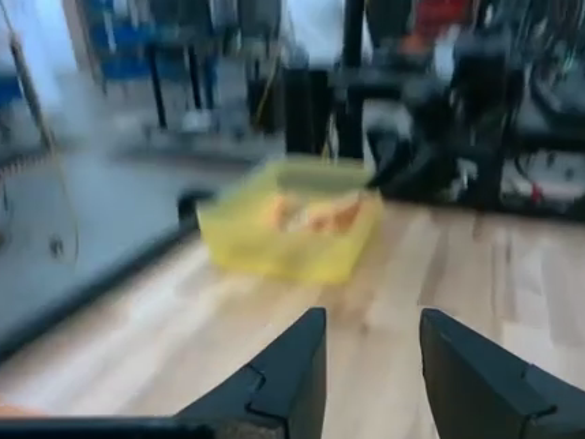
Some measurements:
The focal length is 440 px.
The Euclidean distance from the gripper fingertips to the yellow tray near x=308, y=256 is 37.7cm.
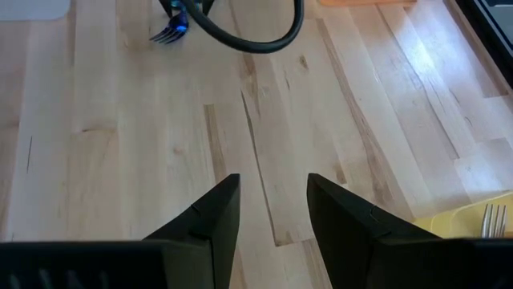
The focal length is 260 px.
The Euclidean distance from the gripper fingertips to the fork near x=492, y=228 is 28.7cm.
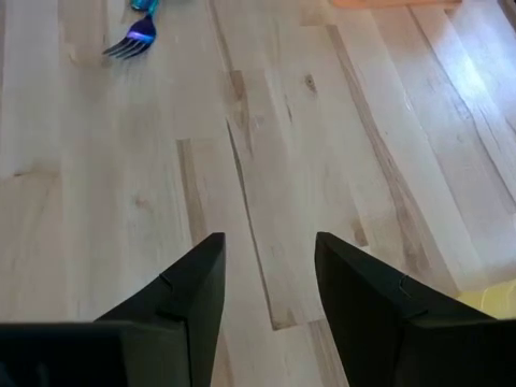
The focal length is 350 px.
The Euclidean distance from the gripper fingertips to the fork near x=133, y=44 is 27.6cm.
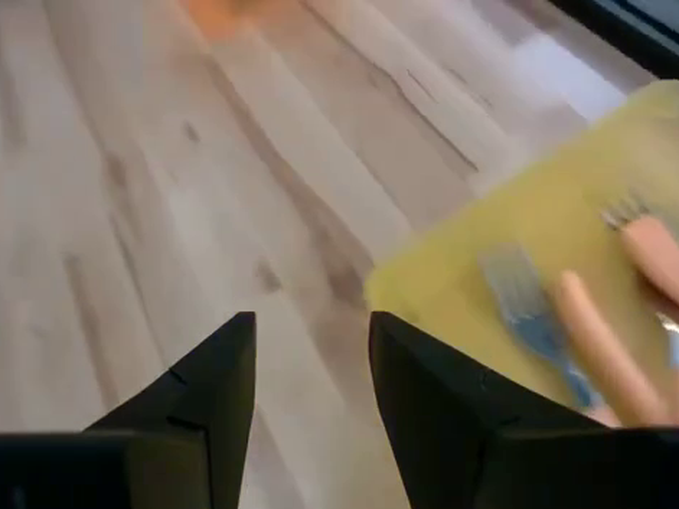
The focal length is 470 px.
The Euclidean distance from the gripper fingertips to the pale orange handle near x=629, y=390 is 18.7cm.
